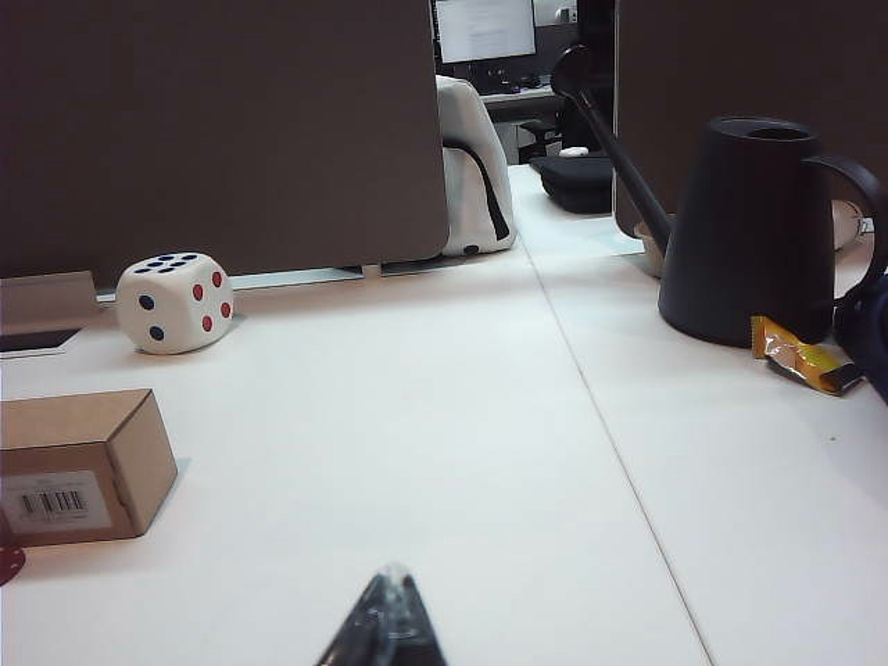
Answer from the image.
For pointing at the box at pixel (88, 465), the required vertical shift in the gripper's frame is down.
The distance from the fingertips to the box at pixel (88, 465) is 33.0 centimetres.
